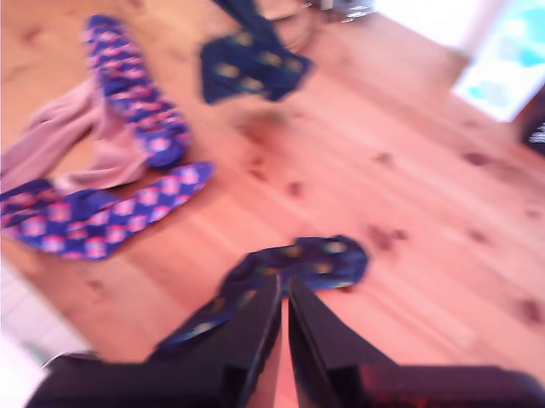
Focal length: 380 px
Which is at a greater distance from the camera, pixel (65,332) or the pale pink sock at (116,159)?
The pale pink sock at (116,159)
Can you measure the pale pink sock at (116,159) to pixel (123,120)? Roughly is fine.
8 centimetres
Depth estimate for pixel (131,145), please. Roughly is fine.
51 centimetres
